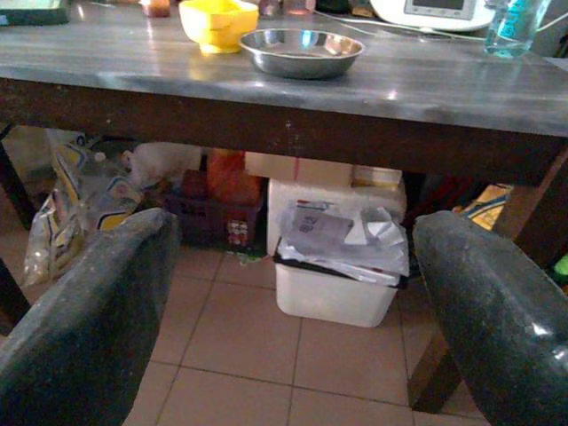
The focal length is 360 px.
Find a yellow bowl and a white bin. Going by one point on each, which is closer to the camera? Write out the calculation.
Yellow bowl: pixel (216, 24), depth ≈ 44.6 cm
White bin: pixel (306, 293), depth ≈ 91.5 cm
Depths: 44.6 < 91.5
Closer to the camera: yellow bowl
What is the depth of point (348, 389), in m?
0.846
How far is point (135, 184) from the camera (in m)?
1.062
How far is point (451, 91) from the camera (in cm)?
41.5
